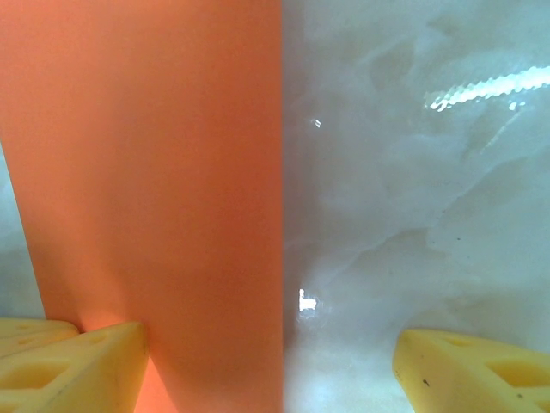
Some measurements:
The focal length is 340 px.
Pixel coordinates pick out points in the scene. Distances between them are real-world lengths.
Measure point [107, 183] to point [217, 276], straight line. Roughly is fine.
4 cm
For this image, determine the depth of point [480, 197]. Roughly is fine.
7 cm
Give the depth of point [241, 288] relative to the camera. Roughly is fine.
9 cm
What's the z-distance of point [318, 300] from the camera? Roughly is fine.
9 cm
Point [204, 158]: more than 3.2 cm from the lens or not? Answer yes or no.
Yes
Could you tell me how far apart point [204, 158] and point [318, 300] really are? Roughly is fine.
5 cm
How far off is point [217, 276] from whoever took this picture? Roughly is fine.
9 cm
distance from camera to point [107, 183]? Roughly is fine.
8 cm
